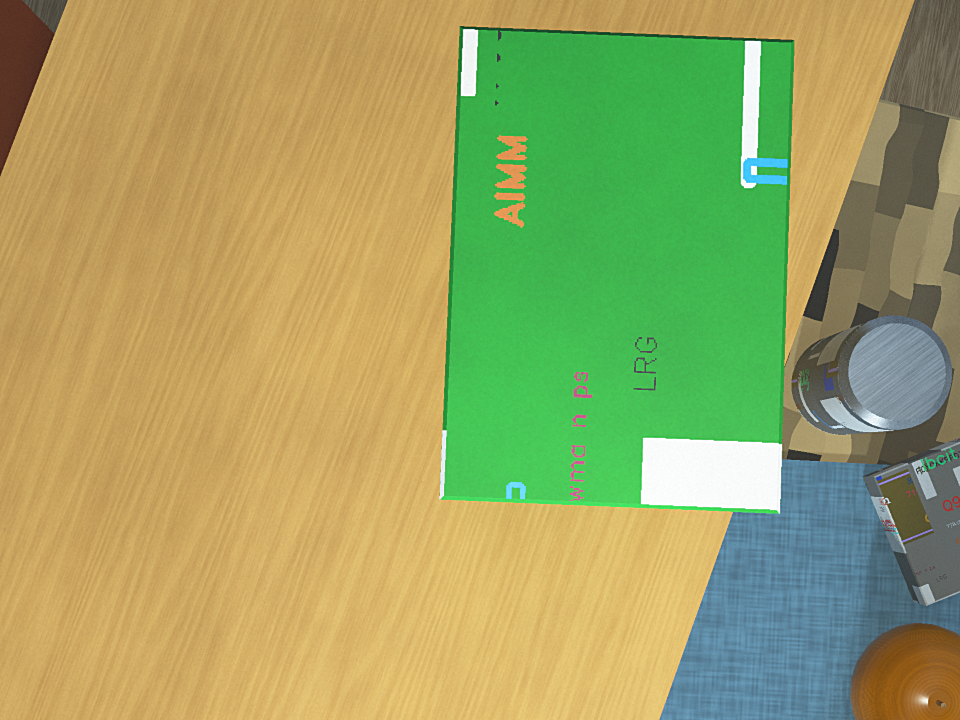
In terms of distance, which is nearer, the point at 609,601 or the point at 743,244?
the point at 743,244

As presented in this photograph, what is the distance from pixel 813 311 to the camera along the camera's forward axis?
972mm

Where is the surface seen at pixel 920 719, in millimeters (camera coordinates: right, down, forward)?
(217, 177, 893)

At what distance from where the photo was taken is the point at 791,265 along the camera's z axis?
51.4cm

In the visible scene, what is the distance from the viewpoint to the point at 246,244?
51.4 centimetres

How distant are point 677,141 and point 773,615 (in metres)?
0.647

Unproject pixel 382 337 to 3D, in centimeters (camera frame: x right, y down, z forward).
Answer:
(-2.8, -0.6, 51.2)

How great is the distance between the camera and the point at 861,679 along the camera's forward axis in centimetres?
91.5

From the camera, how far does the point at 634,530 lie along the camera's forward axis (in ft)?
1.670

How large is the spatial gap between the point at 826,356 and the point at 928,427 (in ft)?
0.402

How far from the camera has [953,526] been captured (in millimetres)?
935

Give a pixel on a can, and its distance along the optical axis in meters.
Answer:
(873, 377), 0.836 meters

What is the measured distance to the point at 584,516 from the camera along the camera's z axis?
0.509 meters

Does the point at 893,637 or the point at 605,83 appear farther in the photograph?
the point at 893,637

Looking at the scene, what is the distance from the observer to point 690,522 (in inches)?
20.05

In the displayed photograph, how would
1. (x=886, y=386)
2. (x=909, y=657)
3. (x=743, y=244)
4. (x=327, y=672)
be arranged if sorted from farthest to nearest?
(x=909, y=657) → (x=886, y=386) → (x=327, y=672) → (x=743, y=244)

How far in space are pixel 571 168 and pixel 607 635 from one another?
0.196 m

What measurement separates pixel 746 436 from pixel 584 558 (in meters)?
0.169
